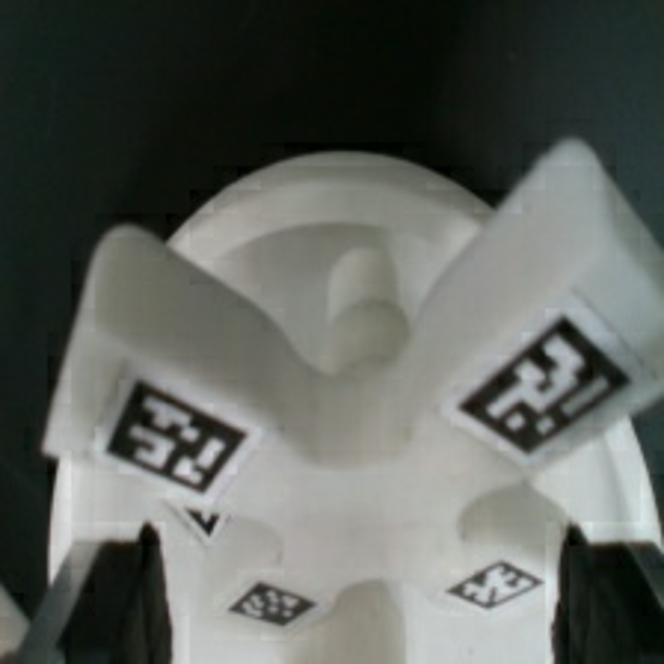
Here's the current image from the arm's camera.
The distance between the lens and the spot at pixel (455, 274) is 0.078 meters.
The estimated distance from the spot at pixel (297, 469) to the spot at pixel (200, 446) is 0.019 meters.
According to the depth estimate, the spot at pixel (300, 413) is 0.091 meters from the camera.
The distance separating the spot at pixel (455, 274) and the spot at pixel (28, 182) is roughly 0.133 meters.
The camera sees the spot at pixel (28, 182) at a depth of 0.144 meters.
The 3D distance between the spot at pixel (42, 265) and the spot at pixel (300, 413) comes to 0.107 meters.
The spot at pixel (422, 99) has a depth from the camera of 0.128 meters.
